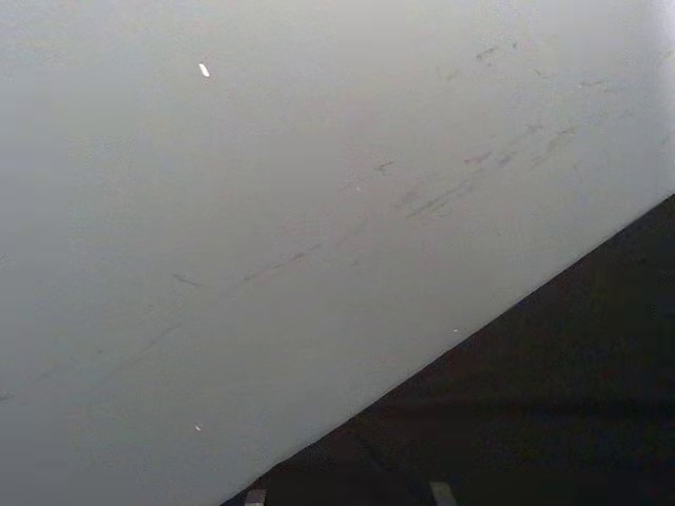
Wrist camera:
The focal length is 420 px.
Pixel <537, 47> lies at roughly 46.7 centimeters from the camera.
The distance of pixel <479, 353> from pixel <153, 251> is about 37.7 centimeters.
Depth-wise, of pixel <227, 343> and pixel <479, 353>, the nearer is pixel <227, 343>.
The photo places pixel <116, 250> at a depth of 36.4 centimeters.
